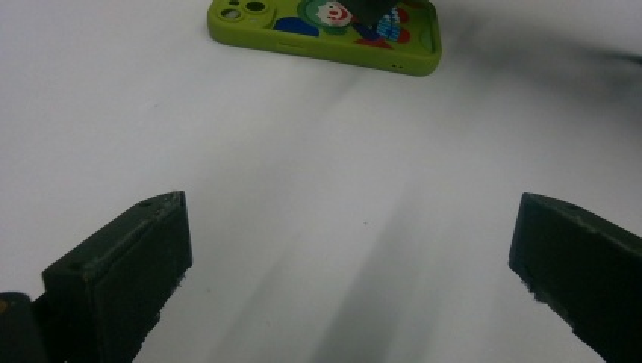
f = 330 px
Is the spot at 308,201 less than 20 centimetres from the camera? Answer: yes
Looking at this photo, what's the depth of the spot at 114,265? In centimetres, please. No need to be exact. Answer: 6 centimetres
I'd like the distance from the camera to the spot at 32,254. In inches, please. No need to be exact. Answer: 5 inches
